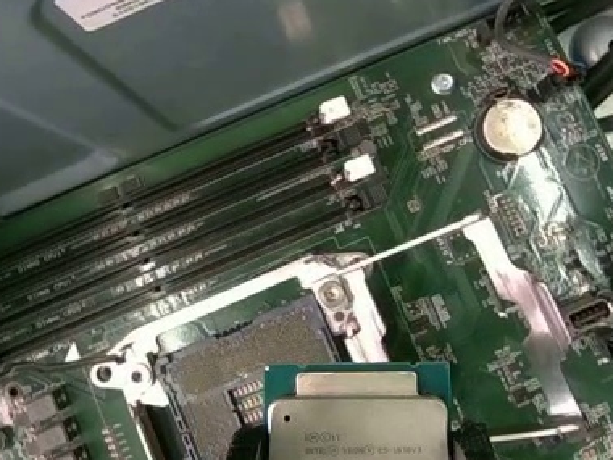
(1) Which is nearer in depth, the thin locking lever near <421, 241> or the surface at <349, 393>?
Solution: The surface at <349, 393>.
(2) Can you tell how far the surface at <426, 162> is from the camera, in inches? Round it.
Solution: Around 9in.
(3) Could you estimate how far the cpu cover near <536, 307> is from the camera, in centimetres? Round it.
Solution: Around 22cm.
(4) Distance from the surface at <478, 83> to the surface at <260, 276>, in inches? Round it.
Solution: Around 4in.
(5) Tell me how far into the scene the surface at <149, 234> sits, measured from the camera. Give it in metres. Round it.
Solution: Around 0.22m.
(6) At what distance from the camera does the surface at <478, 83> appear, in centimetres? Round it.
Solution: Around 22cm.
